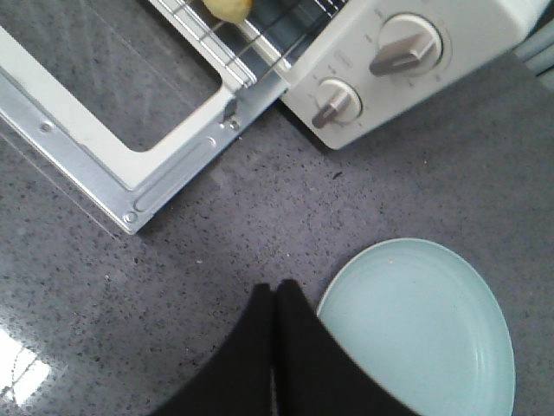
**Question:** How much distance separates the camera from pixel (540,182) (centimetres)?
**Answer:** 48.3 centimetres

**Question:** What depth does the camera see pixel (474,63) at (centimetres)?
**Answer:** 22.0 centimetres

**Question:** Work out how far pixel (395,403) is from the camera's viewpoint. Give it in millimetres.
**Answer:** 63 millimetres

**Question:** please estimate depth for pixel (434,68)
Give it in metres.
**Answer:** 0.235 metres

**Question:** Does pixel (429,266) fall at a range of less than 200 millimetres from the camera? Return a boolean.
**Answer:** false

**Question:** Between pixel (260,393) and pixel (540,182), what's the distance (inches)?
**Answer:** 20.3 inches

